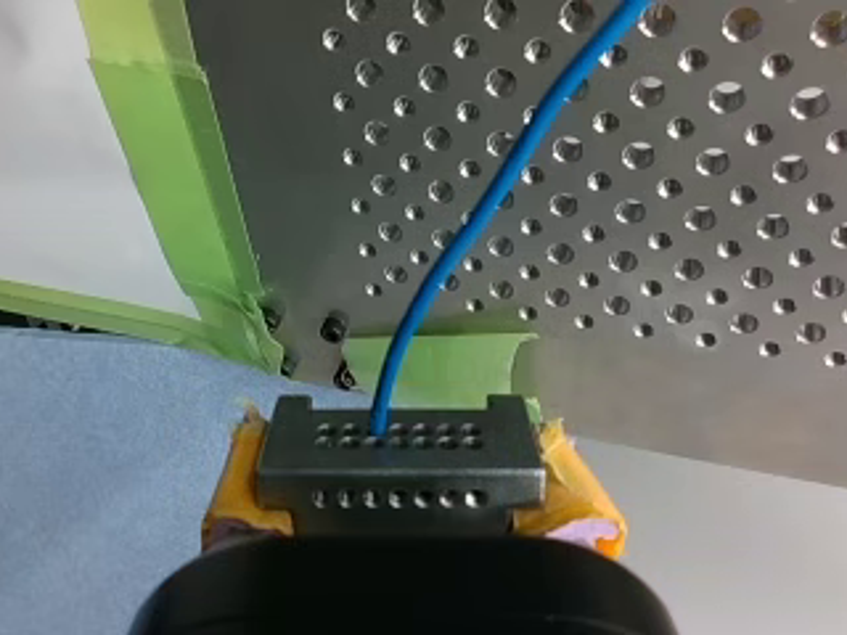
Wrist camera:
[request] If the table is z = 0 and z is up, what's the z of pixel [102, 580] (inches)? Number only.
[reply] 2
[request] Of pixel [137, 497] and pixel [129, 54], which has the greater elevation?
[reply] pixel [137, 497]
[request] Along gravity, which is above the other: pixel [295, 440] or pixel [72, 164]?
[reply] pixel [295, 440]
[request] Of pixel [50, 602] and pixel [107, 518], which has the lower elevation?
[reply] pixel [107, 518]
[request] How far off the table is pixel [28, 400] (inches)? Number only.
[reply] 1
